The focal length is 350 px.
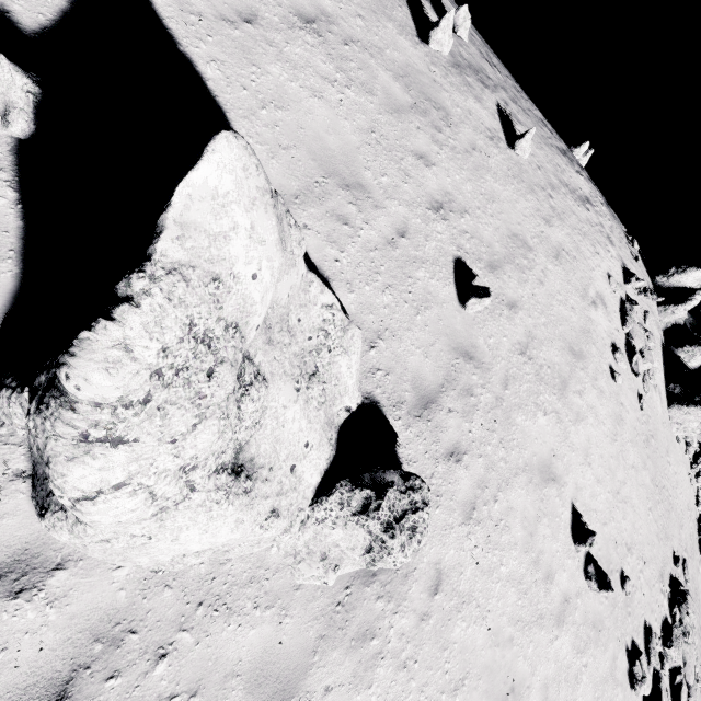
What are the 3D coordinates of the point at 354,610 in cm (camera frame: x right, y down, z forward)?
(5, 344, 464)

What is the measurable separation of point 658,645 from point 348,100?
17.7 meters

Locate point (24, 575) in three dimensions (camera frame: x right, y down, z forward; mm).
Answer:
(-2706, 1869, 2910)

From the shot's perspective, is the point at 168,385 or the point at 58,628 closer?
the point at 168,385

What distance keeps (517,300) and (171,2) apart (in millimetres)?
8650

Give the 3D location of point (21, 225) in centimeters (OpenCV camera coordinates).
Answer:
(-316, -120, 337)

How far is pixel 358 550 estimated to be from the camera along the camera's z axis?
4387 mm

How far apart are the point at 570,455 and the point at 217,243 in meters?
10.5

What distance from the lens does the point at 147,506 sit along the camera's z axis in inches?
93.7

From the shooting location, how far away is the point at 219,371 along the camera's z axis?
2449 mm

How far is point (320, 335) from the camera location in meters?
4.39

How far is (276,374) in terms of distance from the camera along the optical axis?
351cm

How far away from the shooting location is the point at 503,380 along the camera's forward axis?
7.91 meters

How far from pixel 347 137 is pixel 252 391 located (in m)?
5.35

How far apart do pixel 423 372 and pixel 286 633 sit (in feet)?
13.8

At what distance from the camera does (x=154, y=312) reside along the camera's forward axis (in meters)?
1.94

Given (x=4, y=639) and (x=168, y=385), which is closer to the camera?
(x=168, y=385)

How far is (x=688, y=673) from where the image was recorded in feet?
42.1

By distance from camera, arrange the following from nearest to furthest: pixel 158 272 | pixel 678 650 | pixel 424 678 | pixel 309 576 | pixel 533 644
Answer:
pixel 158 272 → pixel 309 576 → pixel 424 678 → pixel 533 644 → pixel 678 650

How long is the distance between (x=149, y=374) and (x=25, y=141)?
3411 millimetres

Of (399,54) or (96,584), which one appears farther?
(399,54)

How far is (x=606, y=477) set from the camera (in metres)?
10.8

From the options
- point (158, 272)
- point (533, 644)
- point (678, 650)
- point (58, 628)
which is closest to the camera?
point (158, 272)
